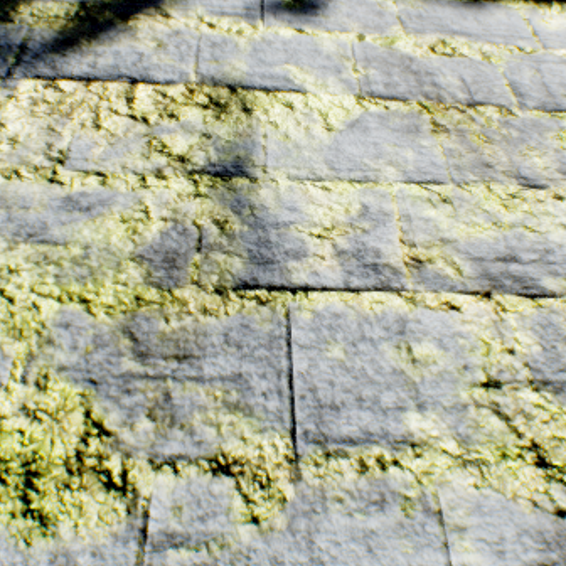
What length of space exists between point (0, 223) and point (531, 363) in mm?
1363

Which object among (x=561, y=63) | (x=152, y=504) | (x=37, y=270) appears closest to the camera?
(x=152, y=504)

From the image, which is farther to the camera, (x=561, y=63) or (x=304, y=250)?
(x=561, y=63)

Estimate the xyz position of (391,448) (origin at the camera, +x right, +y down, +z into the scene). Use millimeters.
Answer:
(229, 332, 1210)

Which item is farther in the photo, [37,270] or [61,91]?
[61,91]

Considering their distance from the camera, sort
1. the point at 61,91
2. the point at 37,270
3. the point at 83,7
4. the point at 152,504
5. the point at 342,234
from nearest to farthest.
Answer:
1. the point at 152,504
2. the point at 37,270
3. the point at 342,234
4. the point at 61,91
5. the point at 83,7

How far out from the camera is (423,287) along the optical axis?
1.42m

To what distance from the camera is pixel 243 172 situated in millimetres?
1550

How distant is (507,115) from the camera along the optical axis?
1.80 meters

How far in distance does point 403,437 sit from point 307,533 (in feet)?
0.90

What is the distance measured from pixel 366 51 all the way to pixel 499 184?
728 millimetres

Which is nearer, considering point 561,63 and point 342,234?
point 342,234

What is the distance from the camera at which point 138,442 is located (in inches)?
45.9

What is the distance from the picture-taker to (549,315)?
1412 millimetres

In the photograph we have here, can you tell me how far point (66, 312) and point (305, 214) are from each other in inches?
25.8

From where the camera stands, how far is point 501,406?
4.20 ft

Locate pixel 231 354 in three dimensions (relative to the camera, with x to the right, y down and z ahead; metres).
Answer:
(-0.12, 0.15, 1.27)

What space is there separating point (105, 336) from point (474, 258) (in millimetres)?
967

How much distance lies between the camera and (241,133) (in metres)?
1.63

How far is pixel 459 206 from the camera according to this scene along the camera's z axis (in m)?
1.57

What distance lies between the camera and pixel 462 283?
1.43 m

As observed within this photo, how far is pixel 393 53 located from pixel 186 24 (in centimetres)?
79

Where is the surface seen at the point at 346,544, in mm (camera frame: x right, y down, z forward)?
(120, 474, 1115)
